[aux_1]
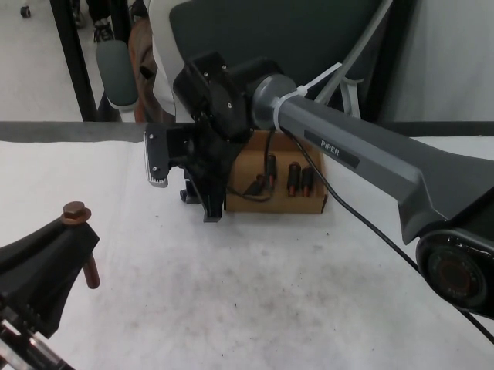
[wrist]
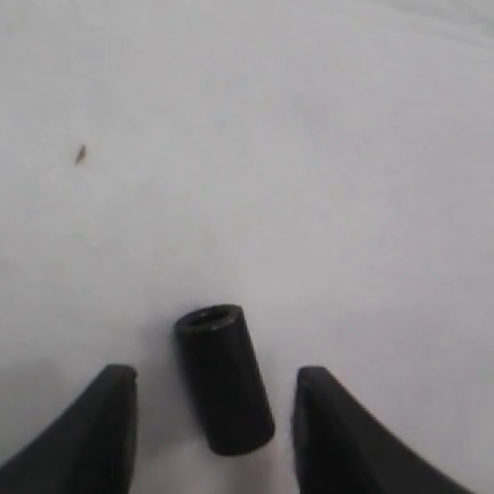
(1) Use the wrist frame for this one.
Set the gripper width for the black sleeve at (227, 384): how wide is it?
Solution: ~20 mm
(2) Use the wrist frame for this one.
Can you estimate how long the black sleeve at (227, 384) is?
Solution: ~39 mm
